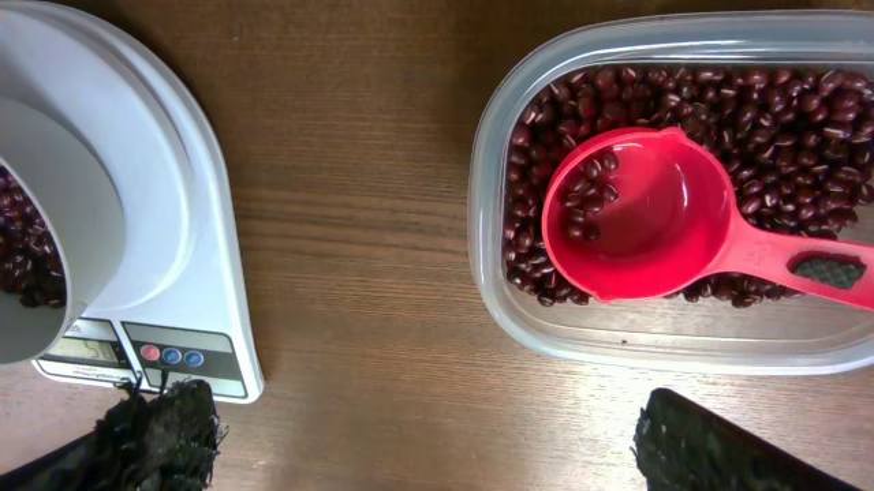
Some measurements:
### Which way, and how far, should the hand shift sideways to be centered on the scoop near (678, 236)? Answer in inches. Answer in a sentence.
That's 3.4 inches to the right.

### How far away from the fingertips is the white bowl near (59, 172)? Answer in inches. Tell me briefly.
My estimate: 6.7 inches.

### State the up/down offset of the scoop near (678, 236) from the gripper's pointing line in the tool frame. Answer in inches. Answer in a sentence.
Move 0.3 inches up.

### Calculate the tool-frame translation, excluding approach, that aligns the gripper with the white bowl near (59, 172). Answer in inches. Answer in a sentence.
It's 5.6 inches to the left and 1.1 inches up in the gripper's frame.

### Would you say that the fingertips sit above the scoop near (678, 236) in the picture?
No.

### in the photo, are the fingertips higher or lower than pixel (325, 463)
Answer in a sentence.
In the photo, the fingertips appear higher than pixel (325, 463).

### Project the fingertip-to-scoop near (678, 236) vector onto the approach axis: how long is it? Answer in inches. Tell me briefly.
2.9 inches ahead.

